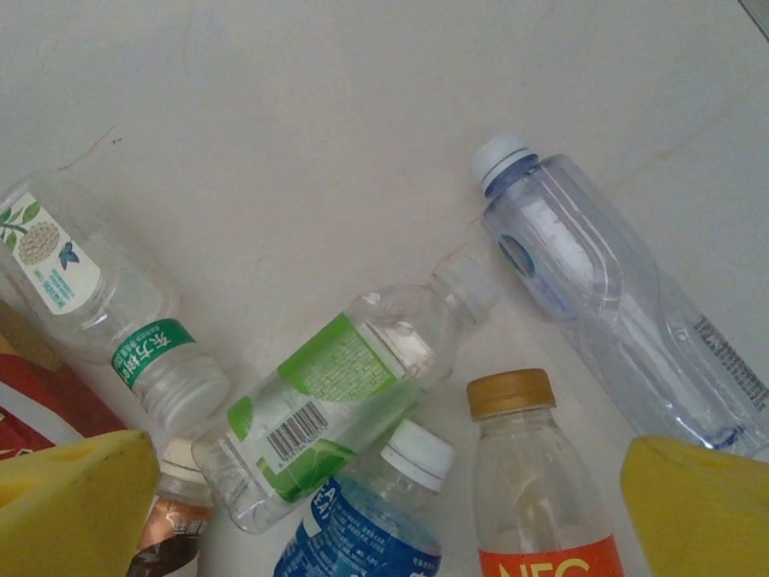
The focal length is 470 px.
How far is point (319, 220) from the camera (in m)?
0.29
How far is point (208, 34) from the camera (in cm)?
33.4
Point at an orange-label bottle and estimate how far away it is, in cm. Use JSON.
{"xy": [596, 559], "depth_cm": 18.2}
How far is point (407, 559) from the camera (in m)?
0.19
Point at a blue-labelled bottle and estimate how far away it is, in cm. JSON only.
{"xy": [657, 355], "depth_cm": 20.1}
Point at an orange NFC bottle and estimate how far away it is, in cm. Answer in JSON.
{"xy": [541, 522], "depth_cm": 19.1}
